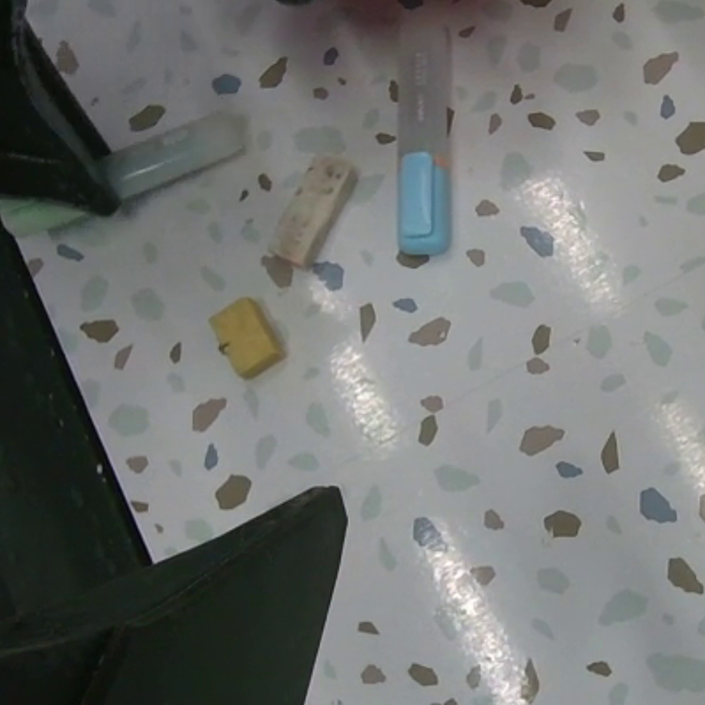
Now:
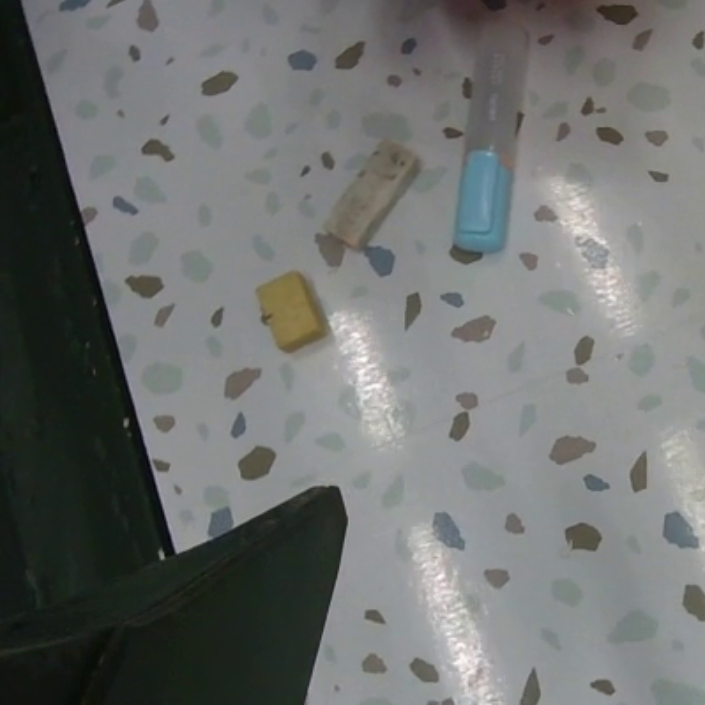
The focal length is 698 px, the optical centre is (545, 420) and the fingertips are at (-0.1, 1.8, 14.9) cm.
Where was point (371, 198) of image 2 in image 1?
[312, 215]
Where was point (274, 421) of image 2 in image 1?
[245, 448]
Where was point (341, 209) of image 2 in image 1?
[284, 229]
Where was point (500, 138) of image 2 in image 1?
[432, 138]
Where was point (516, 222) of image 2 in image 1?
[459, 219]
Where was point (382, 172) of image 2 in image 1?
[319, 187]
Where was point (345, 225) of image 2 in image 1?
[289, 245]
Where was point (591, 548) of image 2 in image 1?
[571, 534]
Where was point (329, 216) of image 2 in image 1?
[273, 238]
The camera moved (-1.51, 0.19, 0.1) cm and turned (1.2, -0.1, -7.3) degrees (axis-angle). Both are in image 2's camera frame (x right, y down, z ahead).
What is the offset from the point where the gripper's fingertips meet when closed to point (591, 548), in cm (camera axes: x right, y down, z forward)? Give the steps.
Match in image 1: (571, 534)
Lens distortion: small
Without the rotation = (571, 534) rotated by (-1.2, 0.1, 7.3) degrees = (557, 552)
Shift in x = 557 − 591 = -34 px
Pixels from centre = 557 − 545 = 12 px
Depth = (focal length × move right − pixels from centre × move ahead) ÷ shift = (698 × (-1.51) − 12 × 0.1) ÷ (-34) = (-1053.98 − 1.2) ÷ (-34) = -1055.18 ÷ (-34) = 31.0 cm
Right of the camera = (x − centre x) × depth ÷ focal length = (591 − 545) × 31.0 ÷ 698 = 2.0 cm
Down from the camera = (y − centre y) × depth ÷ focal length = (548 − 420) × 31.0 ÷ 698 = 5.7 cm
Offset = (right, down, depth) − fingertips = (2.0, 5.7, 31.0) − (-0.1, 1.8, 14.9) = (2.1, 3.9, 16.1) cm
Between the fingers? no
